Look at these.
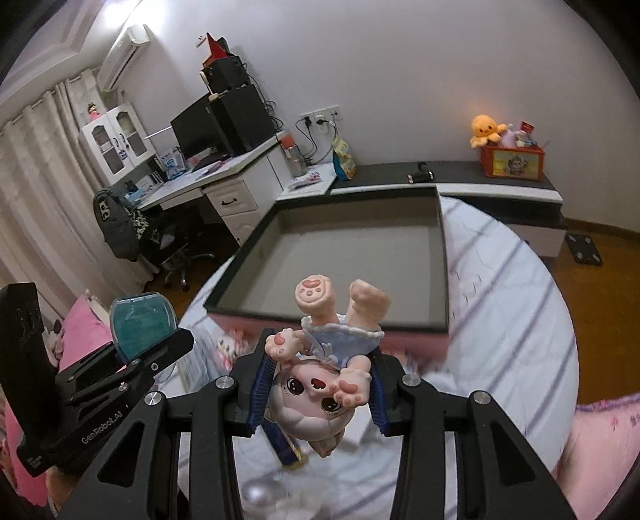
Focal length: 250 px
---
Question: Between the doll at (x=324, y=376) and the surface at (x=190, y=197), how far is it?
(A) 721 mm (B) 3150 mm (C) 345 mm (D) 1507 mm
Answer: D

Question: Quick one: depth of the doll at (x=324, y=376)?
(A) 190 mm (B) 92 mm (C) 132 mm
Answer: B

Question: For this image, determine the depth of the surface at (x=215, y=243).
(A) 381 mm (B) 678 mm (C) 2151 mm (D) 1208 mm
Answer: C

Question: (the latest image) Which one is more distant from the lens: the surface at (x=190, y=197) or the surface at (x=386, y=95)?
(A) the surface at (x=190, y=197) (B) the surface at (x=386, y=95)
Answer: A

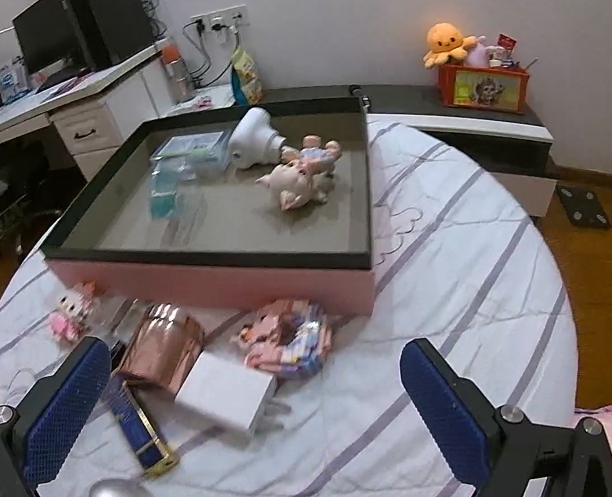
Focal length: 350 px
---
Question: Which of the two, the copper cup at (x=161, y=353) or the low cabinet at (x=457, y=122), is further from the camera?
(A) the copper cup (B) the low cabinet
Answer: B

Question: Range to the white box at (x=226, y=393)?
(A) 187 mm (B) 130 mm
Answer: A

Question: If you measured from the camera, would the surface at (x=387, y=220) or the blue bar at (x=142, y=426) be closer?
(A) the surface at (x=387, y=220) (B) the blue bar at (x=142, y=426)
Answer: B

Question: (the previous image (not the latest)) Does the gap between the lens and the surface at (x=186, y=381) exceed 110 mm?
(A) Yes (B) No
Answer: A

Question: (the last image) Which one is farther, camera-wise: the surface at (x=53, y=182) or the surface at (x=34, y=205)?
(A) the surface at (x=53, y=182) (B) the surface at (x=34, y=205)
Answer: A

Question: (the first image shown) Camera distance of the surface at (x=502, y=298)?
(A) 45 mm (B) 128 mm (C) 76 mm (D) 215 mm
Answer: D

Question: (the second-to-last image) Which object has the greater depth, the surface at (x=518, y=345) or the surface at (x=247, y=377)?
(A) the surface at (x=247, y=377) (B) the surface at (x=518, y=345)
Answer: B

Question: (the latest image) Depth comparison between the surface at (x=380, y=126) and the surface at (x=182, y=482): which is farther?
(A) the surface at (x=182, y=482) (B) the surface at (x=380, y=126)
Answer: B

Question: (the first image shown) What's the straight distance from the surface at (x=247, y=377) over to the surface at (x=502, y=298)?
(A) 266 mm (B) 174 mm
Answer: A

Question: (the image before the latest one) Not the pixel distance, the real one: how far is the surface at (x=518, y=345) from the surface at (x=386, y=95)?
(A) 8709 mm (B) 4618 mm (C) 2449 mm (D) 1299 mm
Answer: D

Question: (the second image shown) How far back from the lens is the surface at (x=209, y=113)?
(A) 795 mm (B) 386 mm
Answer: B

